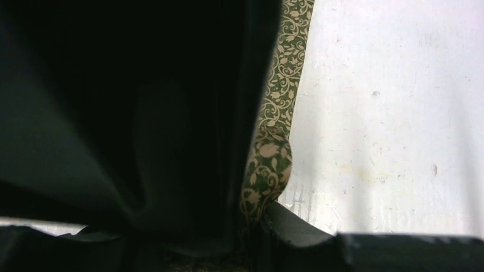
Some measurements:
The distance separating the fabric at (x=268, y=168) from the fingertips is 5.9 centimeters.
